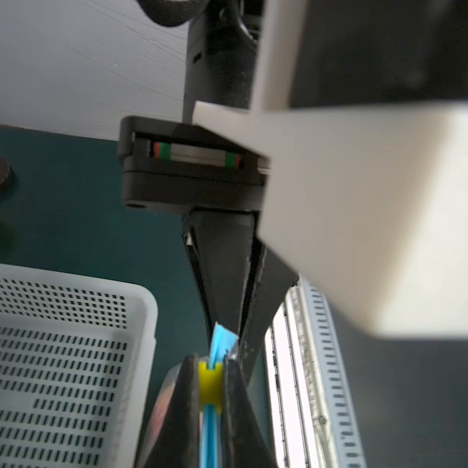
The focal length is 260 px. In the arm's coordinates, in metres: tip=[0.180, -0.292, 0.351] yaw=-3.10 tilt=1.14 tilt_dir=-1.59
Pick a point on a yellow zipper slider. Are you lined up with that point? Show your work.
Yellow zipper slider: pixel (211, 385)
Going straight down, the gripper lands at: (183, 427)
Offset right in the picture ≈ -0.001 m
Offset up in the picture ≈ -0.004 m
Picture right, in the arm's axes = (cos(yaw), sin(yaw)) = (cos(-3.10), sin(-3.10)) = (-0.999, -0.042)
Picture up, in the arm's axes = (-sin(yaw), cos(yaw)) = (0.042, -0.999)
Move = offset right · picture right + offset up · picture up = -0.001 · (-0.999, -0.042) + (-0.004) · (0.042, -0.999) = (0.001, 0.004) m
New position = tip + move = (0.180, -0.292) + (0.001, 0.004) = (0.181, -0.288) m
Distance to move = √(0.001² + 0.004²) = 0.004 m
Lined up (within 0.02 m)? 0.004 < 0.02, so yes
